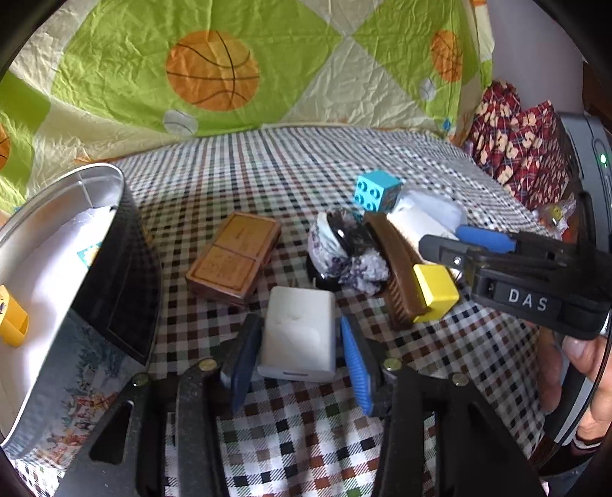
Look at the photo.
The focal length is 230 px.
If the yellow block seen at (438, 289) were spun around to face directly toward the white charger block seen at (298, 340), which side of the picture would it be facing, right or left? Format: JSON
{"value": "left"}

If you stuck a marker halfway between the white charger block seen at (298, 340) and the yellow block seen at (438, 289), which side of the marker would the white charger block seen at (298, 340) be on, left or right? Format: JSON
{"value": "left"}

